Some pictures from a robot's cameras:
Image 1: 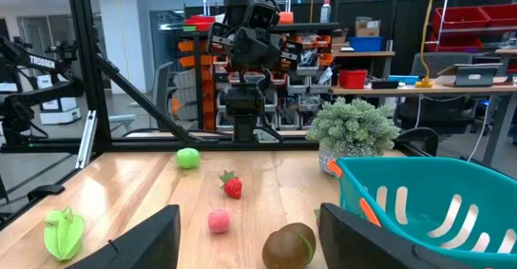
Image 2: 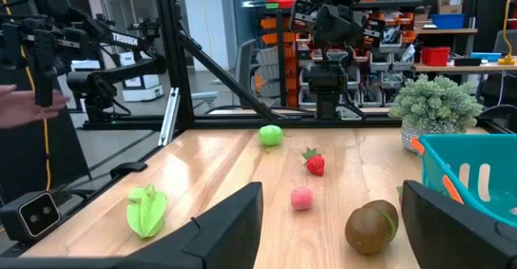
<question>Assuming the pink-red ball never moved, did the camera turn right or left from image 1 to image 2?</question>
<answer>left</answer>
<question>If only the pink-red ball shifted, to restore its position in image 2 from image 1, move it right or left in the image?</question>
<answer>right</answer>
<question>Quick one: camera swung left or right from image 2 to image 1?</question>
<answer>right</answer>
